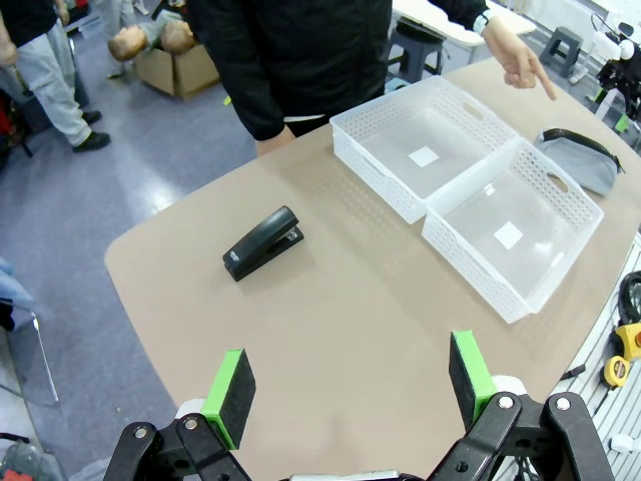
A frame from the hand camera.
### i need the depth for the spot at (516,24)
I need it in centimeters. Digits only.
109

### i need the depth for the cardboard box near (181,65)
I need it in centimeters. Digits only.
189

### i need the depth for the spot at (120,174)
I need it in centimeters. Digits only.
178

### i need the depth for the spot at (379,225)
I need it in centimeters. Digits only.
55

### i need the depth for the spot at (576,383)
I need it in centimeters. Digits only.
55

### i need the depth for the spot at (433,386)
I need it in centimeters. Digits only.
43

